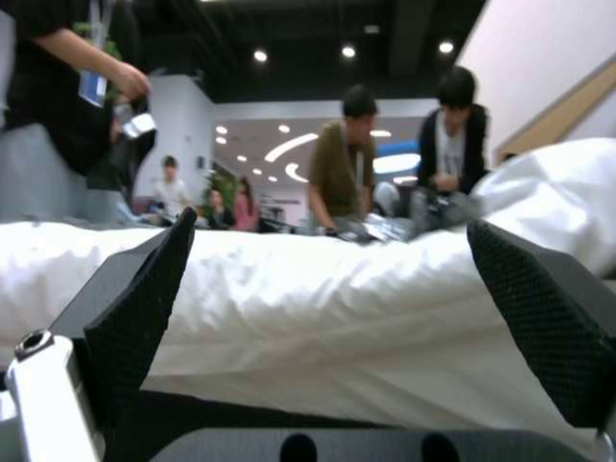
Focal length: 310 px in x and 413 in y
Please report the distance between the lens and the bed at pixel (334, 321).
Roughly 0.47 m.

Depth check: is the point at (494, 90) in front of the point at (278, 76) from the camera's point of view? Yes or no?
yes

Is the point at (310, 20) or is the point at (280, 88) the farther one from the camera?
Looks like the point at (280, 88).

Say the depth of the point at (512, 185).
Depth: 0.65 m.

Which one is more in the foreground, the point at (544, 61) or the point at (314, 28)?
It looks like the point at (544, 61) is nearer.

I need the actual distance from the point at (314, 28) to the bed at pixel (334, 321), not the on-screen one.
That's roughly 4.35 m.

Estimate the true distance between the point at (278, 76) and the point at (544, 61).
3.83 m

